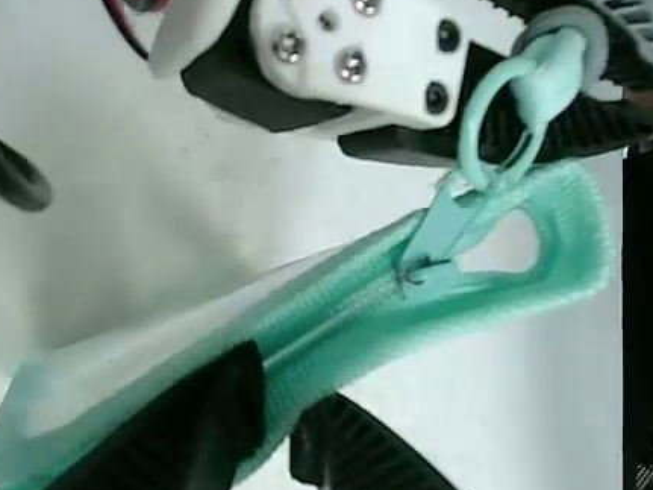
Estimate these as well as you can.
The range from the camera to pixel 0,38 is 25.2cm.
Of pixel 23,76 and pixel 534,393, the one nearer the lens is pixel 23,76.
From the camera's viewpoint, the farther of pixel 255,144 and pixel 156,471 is pixel 255,144.
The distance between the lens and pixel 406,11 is 12.8cm.
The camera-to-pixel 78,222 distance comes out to 26.5cm.
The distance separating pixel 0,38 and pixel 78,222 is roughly 7.2cm.
